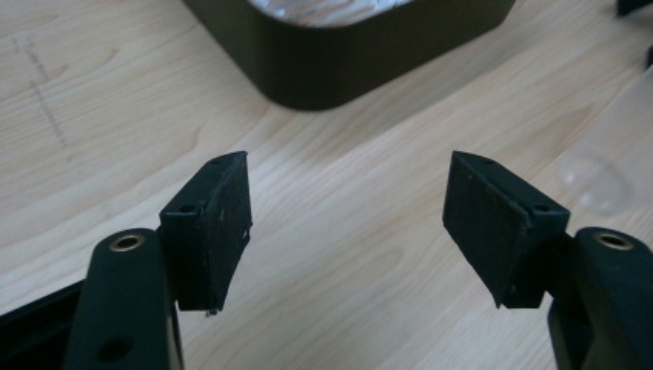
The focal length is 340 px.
The dark tray seen at (347, 70) lies at roughly 0.20 meters from the camera.
As for the surface at (150, 207) and the surface at (416, 117), the farther away is the surface at (416, 117).
Comparing the surface at (350, 31) with the surface at (254, 350), the object at greater depth is the surface at (350, 31).
The picture puts the surface at (649, 128) at a depth of 0.24 meters.
The vector from the surface at (288, 287) to the dark tray seen at (347, 70) has a length of 0.13 meters.
